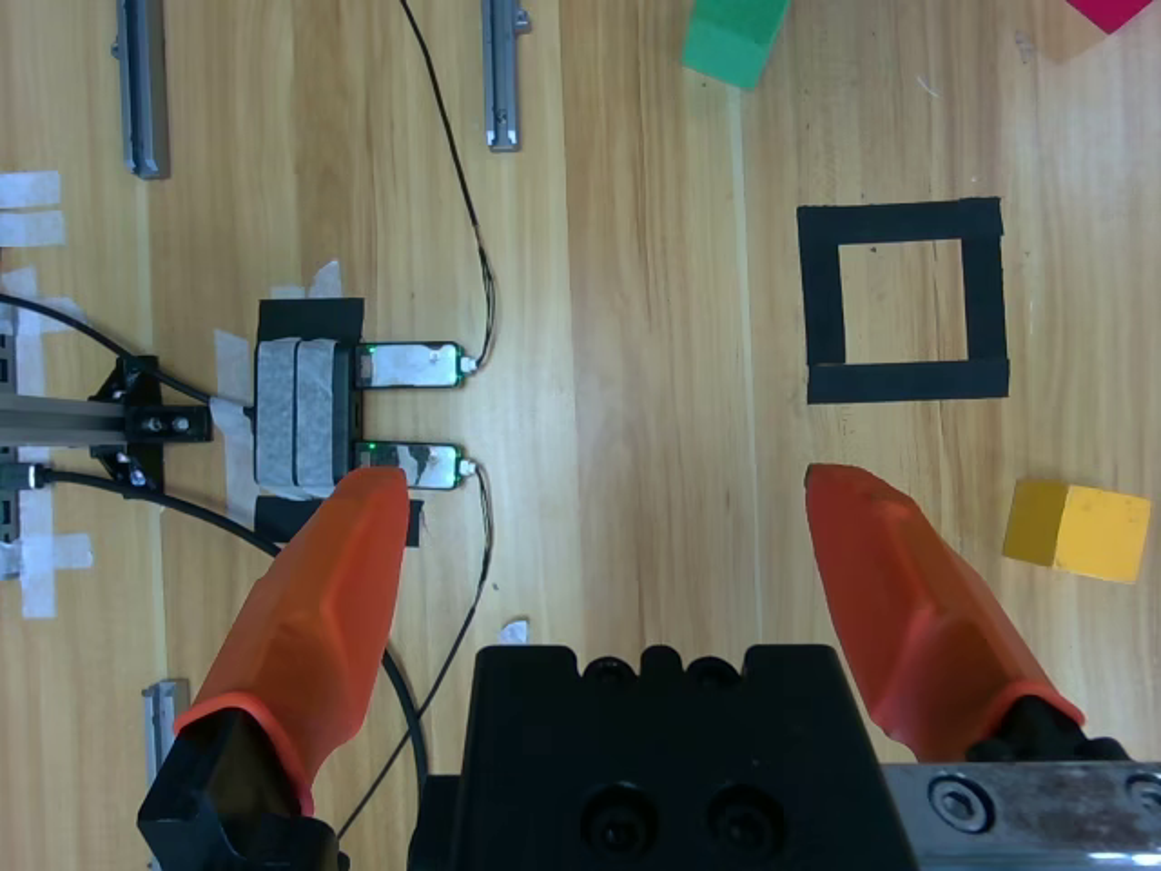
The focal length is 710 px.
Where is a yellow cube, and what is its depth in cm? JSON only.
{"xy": [1078, 530], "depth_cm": 32.3}
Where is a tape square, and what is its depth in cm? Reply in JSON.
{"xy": [902, 302], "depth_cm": 36.3}
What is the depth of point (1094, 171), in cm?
35.9
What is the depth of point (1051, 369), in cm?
36.0
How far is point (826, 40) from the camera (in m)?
0.363
